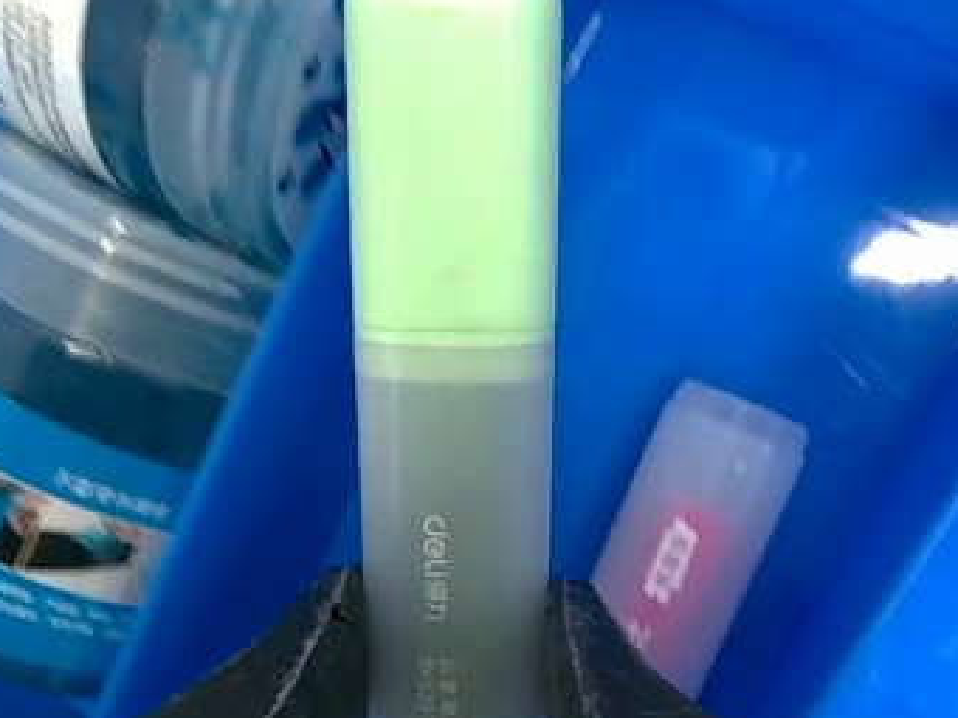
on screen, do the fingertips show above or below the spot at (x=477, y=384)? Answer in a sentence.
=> In the picture, the fingertips are below the spot at (x=477, y=384).
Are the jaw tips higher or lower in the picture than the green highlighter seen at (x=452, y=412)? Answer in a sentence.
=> In the picture, the jaw tips appear lower than the green highlighter seen at (x=452, y=412).
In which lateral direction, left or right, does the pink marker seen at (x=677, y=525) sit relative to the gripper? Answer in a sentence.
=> With the gripper as reference, the pink marker seen at (x=677, y=525) sits to the right.
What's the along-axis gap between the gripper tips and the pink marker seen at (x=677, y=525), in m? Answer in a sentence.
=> Moving straight along its axis, the tool tip reaches the level of the pink marker seen at (x=677, y=525) after 0.017 m.
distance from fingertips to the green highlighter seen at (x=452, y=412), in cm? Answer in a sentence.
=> Distance from the claw tips to the green highlighter seen at (x=452, y=412) is estimated at 3.4 cm.
